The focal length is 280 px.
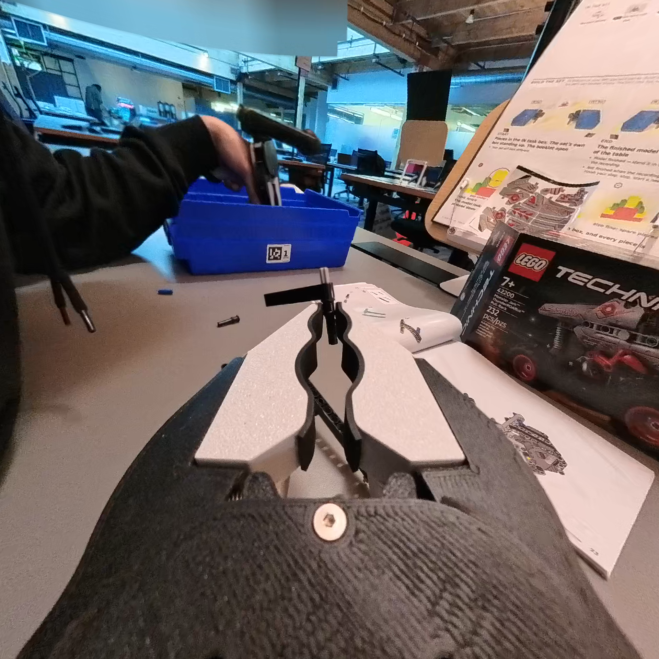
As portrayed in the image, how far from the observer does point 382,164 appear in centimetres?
425.8

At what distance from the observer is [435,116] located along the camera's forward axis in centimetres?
166.6

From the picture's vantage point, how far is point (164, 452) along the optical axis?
0.065m

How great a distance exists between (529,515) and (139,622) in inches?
2.68

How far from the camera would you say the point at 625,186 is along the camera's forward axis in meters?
0.320

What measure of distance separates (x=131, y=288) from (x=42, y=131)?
2.826 m

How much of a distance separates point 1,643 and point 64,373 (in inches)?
6.42

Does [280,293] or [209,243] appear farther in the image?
[209,243]

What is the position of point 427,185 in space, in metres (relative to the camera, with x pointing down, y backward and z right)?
(-1.030, -1.973, 0.697)

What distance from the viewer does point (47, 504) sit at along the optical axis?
0.145m

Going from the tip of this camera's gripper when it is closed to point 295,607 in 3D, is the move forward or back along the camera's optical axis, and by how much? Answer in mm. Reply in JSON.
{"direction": "back", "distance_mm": 112}

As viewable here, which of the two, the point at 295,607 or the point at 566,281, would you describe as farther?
the point at 566,281

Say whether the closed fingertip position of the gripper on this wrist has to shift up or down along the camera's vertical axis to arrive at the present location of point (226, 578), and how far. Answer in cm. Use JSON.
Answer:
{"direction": "down", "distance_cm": 5.3}

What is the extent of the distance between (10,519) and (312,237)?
0.418 m

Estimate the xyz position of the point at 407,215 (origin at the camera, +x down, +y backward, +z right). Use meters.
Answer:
(-1.095, -2.645, 0.744)

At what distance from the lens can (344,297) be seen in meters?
0.411

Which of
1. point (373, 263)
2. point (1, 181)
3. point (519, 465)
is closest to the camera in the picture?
point (519, 465)

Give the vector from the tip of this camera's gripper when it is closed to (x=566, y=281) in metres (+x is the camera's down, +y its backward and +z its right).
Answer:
(-0.030, -0.100, 0.216)

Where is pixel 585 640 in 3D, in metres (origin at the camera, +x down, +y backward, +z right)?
(0.043, -0.038, 0.035)

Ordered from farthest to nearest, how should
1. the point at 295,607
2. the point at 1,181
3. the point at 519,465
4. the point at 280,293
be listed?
the point at 1,181
the point at 280,293
the point at 519,465
the point at 295,607

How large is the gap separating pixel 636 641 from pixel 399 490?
0.638 ft

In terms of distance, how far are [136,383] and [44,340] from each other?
10.5 cm

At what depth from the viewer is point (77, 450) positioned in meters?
0.170

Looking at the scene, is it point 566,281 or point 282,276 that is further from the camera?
point 282,276

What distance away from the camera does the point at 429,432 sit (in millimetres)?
70

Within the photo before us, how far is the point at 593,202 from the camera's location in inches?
13.17

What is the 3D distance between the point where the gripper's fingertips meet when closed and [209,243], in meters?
0.295
